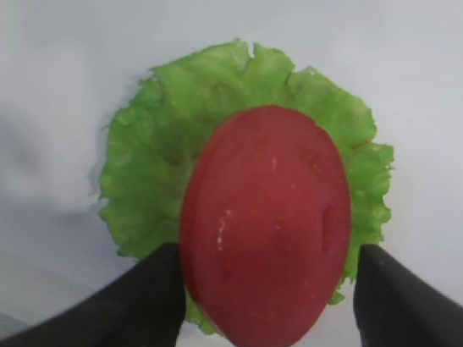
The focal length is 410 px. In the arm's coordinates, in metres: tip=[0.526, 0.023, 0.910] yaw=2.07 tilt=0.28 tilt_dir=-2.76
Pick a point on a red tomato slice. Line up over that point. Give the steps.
Red tomato slice: pixel (267, 228)
Going straight down, the gripper lands at: (271, 275)
Offset right in the image ≈ -0.002 m
Offset up in the image ≈ 0.013 m
Image right, in the arm's axes = (cos(yaw), sin(yaw)) = (cos(2.07), sin(2.07)) = (-0.479, 0.878)
Image up, in the arm's axes = (-sin(yaw), cos(yaw)) = (-0.878, -0.479)
Move = offset right * image right + offset up * image up = -0.002 * (-0.479, 0.878) + 0.013 * (-0.878, -0.479) = (-0.010, -0.008) m
Goal = tip + move = (0.526, 0.023) + (-0.010, -0.008) = (0.516, 0.015) m
Distance to move = sqrt((-0.010)^2 + (-0.008)^2) = 0.013 m
Lined up already (within 0.02 m)? 0.013 < 0.02, so yes
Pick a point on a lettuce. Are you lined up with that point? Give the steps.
Lettuce: pixel (169, 143)
Going straight down, the gripper lands at: (271, 275)
Offset right in the image ≈ -0.039 m
Offset up in the image ≈ 0.039 m
Image right, in the arm's axes = (cos(yaw), sin(yaw)) = (cos(2.07), sin(2.07)) = (-0.479, 0.878)
Image up, in the arm's axes = (-sin(yaw), cos(yaw)) = (-0.878, -0.479)
Move = offset right * image right + offset up * image up = -0.039 * (-0.479, 0.878) + 0.039 * (-0.878, -0.479) = (-0.016, -0.053) m
Goal = tip + move = (0.526, 0.023) + (-0.016, -0.053) = (0.510, -0.030) m
Distance to move = sqrt((-0.016)^2 + (-0.053)^2) = 0.055 m
Lined up (within 0.02 m)? 0.055 >= 0.02, so no
